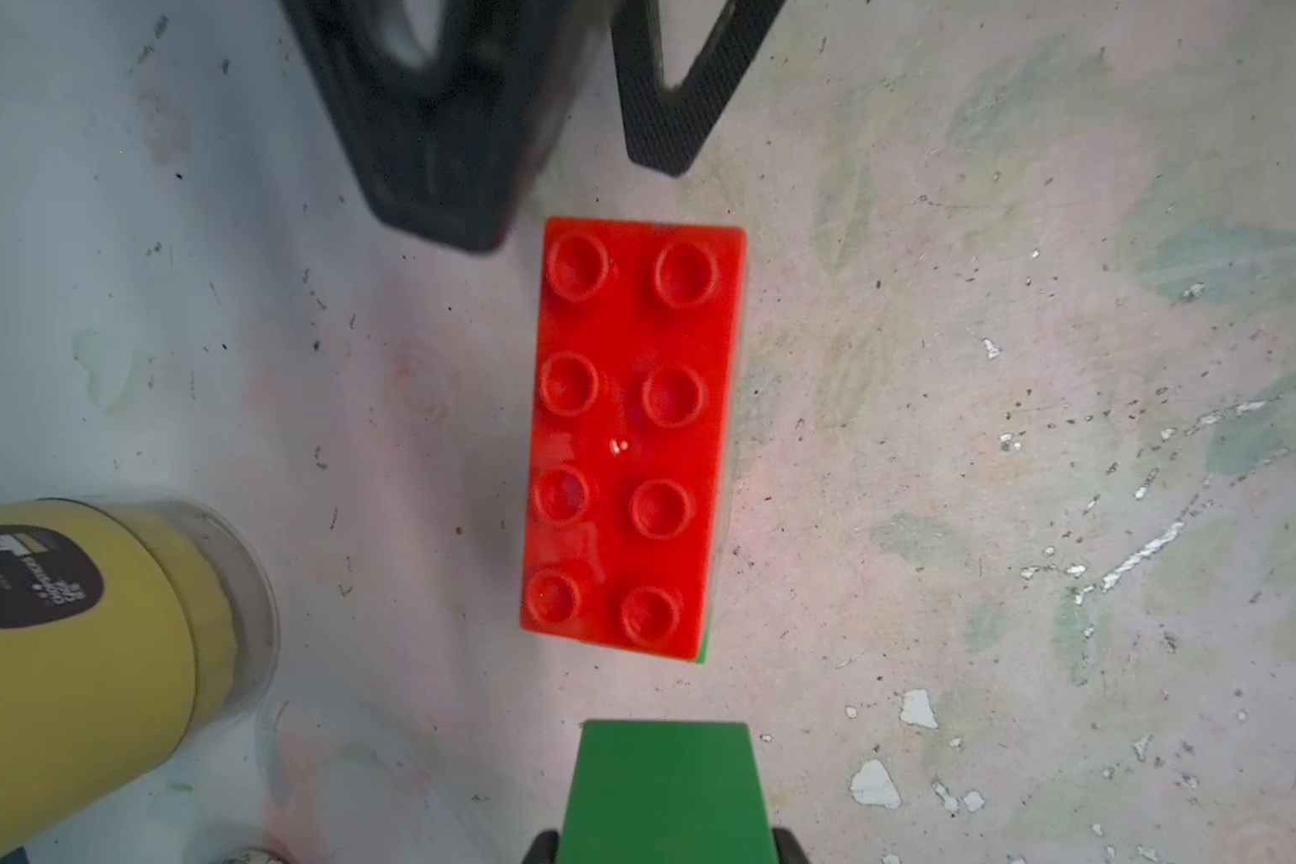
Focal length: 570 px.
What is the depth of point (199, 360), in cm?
24.9
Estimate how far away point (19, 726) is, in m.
0.159
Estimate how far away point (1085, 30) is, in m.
0.181
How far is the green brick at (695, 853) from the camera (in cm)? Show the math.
Real size ≈ 3.1 cm
Edges: (557, 853), (778, 853)
Size in pixels = 778 − 557 = 221 px
Depth = focal length × real size / size in pixels = 570 × 3.1 / 221 = 8.0 cm
